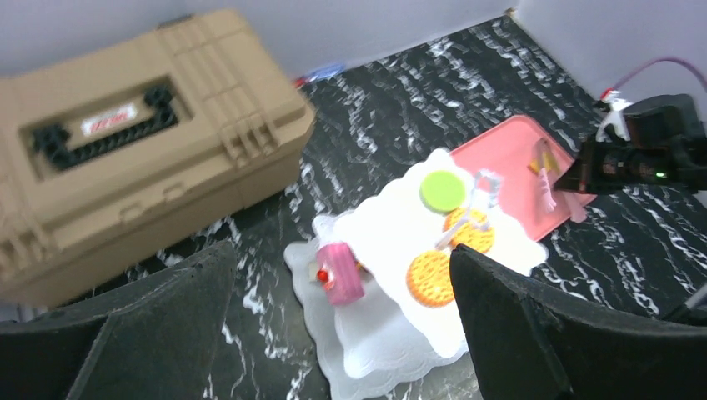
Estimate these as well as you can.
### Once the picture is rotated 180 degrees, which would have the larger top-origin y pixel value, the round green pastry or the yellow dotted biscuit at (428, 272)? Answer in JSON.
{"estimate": "the round green pastry"}

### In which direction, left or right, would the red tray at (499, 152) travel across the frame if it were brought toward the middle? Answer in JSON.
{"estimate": "left"}

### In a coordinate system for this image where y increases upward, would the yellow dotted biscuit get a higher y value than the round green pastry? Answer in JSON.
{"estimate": "no"}

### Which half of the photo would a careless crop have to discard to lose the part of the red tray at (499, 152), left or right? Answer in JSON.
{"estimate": "right"}

